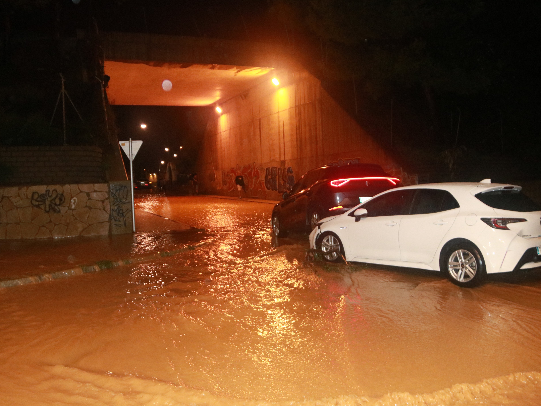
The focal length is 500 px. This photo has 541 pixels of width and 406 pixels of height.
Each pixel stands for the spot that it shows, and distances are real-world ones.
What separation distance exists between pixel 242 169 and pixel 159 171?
4301 centimetres

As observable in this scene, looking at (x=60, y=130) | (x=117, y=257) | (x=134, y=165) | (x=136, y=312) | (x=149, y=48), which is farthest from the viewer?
(x=134, y=165)

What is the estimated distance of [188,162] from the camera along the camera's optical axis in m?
51.9

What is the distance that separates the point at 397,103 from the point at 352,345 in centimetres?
1812

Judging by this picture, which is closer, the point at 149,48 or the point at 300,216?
the point at 300,216

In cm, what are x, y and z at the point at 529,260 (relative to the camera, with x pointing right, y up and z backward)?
(344, -76, -673)

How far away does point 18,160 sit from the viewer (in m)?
14.0

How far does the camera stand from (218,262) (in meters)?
9.92

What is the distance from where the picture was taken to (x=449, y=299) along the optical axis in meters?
6.57

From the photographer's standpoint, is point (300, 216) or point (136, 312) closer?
point (136, 312)

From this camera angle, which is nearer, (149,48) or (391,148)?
(391,148)

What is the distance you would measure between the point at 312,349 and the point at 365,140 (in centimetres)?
1690

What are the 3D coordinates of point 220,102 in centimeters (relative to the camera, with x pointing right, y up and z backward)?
(-391, 778, -3875)

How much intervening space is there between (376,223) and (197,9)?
23585mm

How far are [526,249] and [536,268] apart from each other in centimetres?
131

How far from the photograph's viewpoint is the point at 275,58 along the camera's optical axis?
26485 mm

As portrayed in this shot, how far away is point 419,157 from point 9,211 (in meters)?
13.8

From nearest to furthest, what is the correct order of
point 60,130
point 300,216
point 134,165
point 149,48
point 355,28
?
point 300,216, point 60,130, point 355,28, point 149,48, point 134,165

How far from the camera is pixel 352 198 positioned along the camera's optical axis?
36.4 ft

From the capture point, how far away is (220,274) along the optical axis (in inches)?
343

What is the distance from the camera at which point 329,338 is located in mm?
5170

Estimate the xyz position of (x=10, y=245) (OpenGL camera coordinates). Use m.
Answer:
(-6.49, -1.06, -12.31)

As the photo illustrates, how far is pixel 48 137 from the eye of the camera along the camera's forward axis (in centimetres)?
1481
